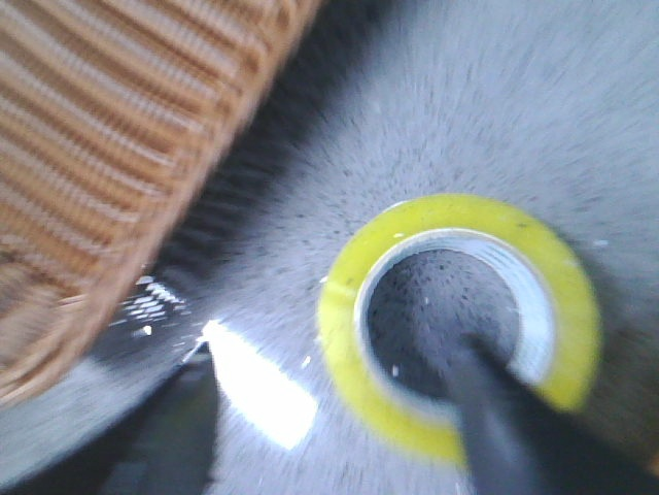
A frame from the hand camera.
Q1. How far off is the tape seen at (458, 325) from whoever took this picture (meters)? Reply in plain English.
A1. In this image, the depth of the tape seen at (458, 325) is roughly 0.26 m.

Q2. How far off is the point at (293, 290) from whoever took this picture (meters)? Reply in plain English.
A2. In this image, the depth of the point at (293, 290) is roughly 0.27 m.

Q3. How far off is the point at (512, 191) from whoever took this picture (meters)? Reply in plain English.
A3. In this image, the depth of the point at (512, 191) is roughly 0.26 m.

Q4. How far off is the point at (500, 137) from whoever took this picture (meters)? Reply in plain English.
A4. In this image, the depth of the point at (500, 137) is roughly 0.27 m.

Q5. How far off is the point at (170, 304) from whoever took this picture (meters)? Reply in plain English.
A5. In this image, the depth of the point at (170, 304) is roughly 0.27 m.

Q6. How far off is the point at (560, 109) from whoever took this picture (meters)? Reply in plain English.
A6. In this image, the depth of the point at (560, 109) is roughly 0.27 m.

